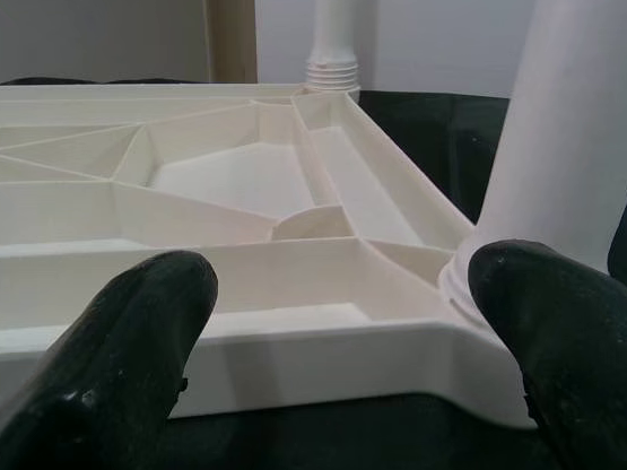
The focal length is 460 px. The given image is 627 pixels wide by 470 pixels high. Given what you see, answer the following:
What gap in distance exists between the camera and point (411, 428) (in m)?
0.143

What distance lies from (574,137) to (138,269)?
0.114 m

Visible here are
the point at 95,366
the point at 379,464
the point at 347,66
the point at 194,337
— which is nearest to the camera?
the point at 95,366

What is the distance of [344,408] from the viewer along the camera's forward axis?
0.491ft

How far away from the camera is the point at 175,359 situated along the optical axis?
7.9 cm

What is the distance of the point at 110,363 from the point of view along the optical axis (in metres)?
0.062

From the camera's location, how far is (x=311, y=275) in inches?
6.78

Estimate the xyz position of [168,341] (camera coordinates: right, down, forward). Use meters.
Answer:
(-0.024, 0.018, 0.076)

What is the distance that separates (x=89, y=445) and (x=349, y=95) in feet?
1.396

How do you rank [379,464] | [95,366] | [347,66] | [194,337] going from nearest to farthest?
1. [95,366]
2. [194,337]
3. [379,464]
4. [347,66]

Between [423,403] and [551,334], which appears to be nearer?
[551,334]

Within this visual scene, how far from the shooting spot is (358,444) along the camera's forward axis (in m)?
0.139

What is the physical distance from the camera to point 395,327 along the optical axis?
0.455ft

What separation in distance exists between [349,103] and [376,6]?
0.419 feet

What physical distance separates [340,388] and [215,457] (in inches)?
1.68

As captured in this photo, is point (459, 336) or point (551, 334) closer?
point (551, 334)

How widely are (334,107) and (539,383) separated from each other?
377 mm

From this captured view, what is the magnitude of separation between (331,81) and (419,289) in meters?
0.345

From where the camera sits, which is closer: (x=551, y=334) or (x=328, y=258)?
(x=551, y=334)

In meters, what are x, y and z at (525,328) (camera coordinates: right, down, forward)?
(0.038, 0.016, 0.082)

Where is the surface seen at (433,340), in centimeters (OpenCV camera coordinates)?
(3.7, 3.2, 14.1)

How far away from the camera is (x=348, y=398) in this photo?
151mm

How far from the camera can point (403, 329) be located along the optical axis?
0.139 metres
